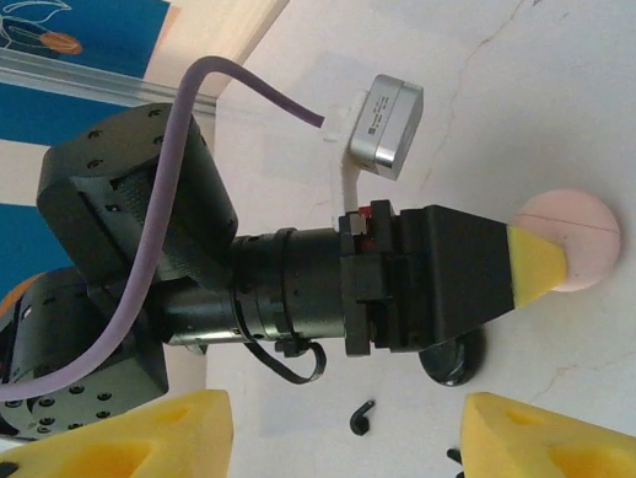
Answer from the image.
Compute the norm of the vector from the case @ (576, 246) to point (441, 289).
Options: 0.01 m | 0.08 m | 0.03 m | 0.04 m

0.08 m

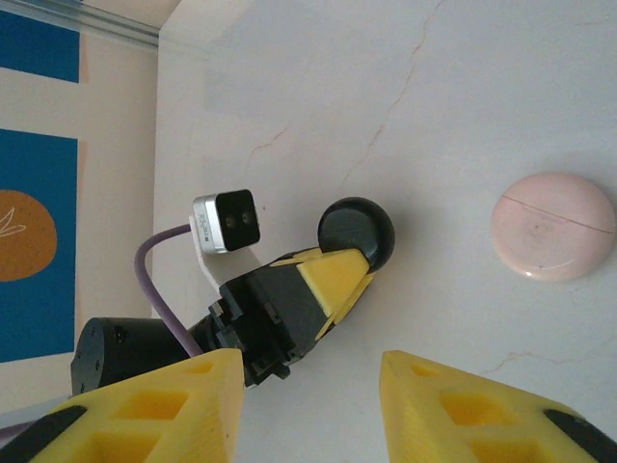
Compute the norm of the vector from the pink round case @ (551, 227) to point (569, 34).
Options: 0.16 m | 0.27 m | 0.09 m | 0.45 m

0.09 m

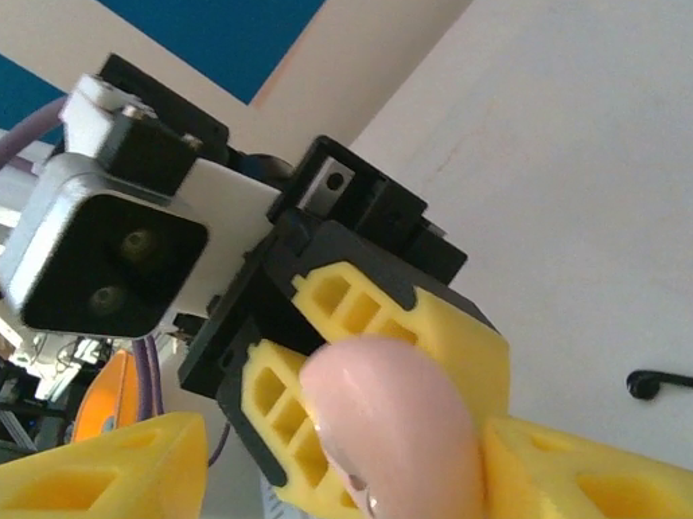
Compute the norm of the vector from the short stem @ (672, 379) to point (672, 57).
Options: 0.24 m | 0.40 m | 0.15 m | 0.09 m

0.24 m

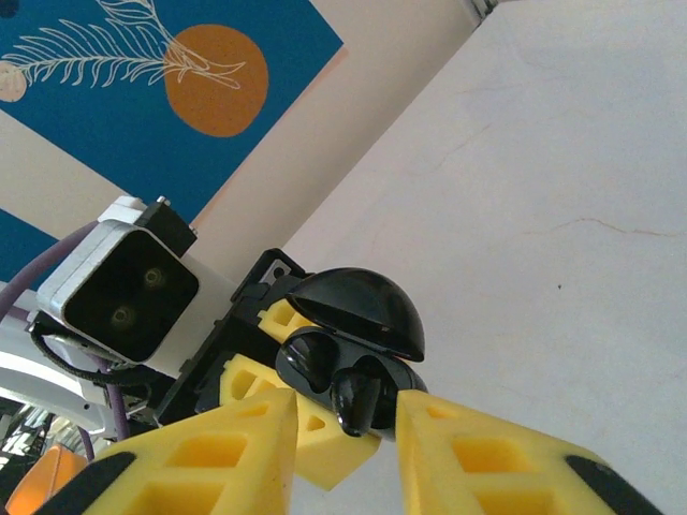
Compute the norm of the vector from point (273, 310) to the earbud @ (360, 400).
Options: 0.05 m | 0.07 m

0.07 m

